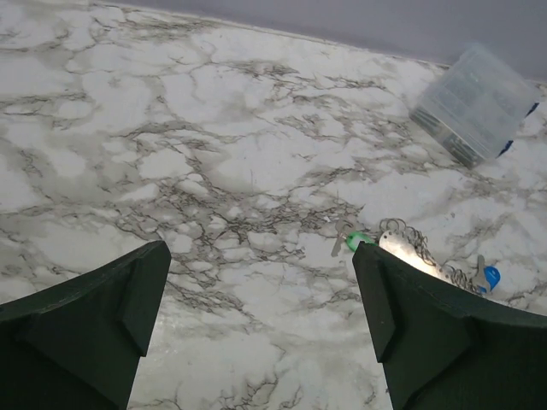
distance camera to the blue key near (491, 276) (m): 0.426
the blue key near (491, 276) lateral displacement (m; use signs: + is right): +0.283
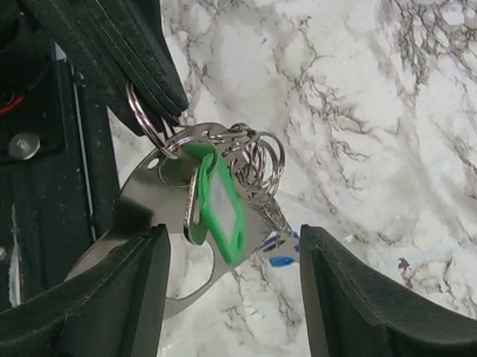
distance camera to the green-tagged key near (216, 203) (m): 0.137
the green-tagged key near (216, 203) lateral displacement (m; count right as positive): -0.004
